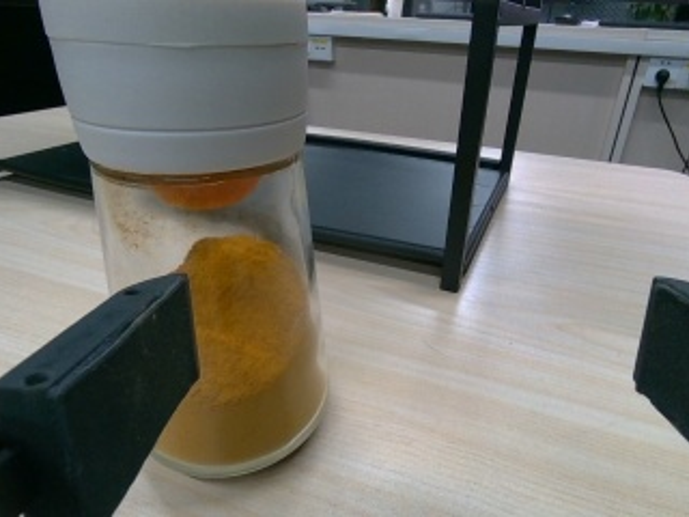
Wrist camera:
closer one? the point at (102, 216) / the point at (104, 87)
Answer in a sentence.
The point at (104, 87) is in front.
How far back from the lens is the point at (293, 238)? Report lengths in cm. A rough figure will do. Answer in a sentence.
I'd estimate 16 cm.
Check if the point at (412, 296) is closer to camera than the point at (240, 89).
no
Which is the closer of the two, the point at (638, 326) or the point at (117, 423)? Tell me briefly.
Should be the point at (117, 423).
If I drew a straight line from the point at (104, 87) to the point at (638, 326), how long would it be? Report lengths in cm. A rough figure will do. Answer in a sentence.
My estimate is 29 cm.
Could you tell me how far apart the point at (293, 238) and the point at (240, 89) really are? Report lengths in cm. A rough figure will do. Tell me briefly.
~5 cm
